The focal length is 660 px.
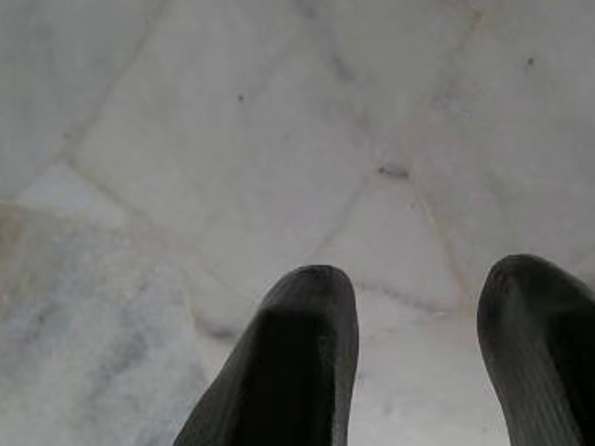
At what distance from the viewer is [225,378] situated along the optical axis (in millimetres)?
71

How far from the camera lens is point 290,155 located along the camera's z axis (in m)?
0.761

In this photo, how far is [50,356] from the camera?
844mm

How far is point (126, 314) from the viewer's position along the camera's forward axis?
814 millimetres

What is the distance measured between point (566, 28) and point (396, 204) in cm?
26.0

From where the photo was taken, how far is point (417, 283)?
2.300 ft

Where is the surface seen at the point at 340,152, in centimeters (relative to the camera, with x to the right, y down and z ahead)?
(4.9, -7.9, 74.1)

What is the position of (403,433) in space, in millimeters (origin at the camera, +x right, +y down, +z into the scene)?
(114, 227, 693)

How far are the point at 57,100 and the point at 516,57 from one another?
57.3cm

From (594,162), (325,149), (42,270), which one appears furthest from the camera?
(42,270)

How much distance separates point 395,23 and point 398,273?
280mm

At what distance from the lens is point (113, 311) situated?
2.690ft

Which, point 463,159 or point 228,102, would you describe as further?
point 228,102

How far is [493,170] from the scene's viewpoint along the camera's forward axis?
686 millimetres

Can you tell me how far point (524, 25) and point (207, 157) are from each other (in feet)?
1.277

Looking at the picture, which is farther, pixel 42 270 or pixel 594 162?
pixel 42 270

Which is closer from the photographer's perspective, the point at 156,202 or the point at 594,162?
the point at 594,162

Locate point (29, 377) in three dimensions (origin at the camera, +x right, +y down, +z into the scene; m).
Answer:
(-0.330, 0.193, 0.853)

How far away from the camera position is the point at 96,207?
0.842 meters

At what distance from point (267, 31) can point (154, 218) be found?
10.25 inches

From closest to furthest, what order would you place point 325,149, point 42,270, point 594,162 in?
point 594,162, point 325,149, point 42,270

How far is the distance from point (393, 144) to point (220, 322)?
0.934ft

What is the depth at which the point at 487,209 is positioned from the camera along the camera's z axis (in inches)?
26.93
